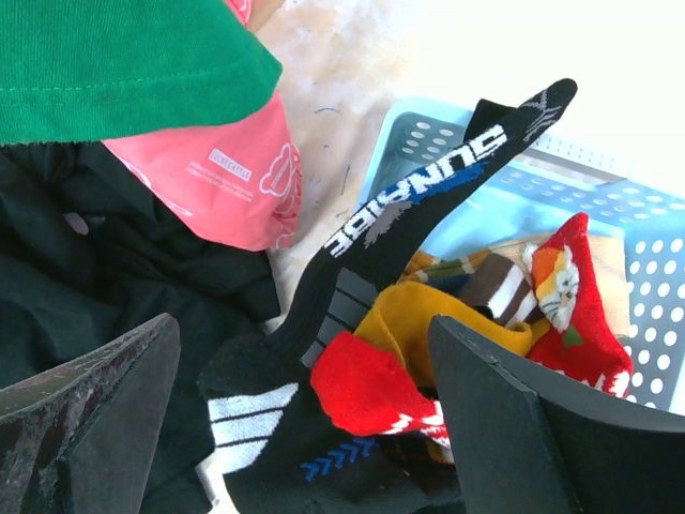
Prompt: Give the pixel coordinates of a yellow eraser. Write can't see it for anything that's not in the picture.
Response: can't see it

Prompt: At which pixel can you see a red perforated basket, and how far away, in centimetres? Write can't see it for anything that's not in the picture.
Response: can't see it

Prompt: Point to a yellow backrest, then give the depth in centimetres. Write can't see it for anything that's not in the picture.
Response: can't see it

